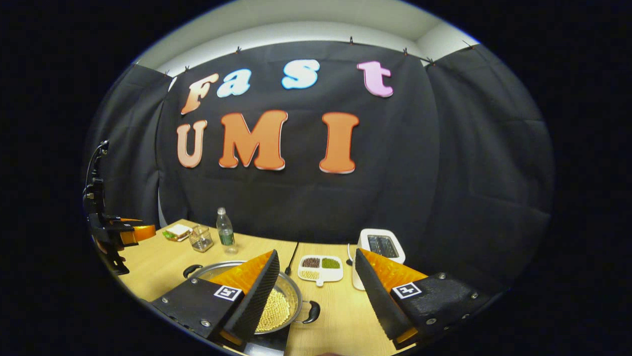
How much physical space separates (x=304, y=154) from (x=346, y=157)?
0.175m

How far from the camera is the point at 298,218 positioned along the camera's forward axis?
0.717m

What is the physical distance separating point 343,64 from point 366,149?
51.2 cm

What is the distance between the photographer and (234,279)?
7.8cm

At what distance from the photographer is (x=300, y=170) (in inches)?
27.00

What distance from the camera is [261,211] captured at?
72.2 cm

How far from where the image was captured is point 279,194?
70.4 centimetres

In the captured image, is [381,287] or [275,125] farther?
[275,125]

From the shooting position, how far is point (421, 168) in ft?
2.165

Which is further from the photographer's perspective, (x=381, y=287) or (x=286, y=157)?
(x=286, y=157)

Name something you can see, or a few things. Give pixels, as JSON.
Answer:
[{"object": "sandwich plate", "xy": [177, 231]}, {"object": "glass", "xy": [200, 237]}, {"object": "pot", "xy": [281, 304]}, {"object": "toaster", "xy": [382, 246]}, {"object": "dark induction cooktop", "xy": [266, 344]}, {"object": "bottle", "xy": [224, 231]}]

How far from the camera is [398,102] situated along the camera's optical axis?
2.027 feet

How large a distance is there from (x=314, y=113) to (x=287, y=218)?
1.814 ft

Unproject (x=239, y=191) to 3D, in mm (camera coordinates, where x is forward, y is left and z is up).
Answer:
(713, 369, -74)

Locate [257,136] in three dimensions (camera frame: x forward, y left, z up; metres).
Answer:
(0.665, 0.260, 0.214)

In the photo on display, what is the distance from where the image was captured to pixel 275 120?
64.8cm

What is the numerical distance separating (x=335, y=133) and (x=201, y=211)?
0.873 metres
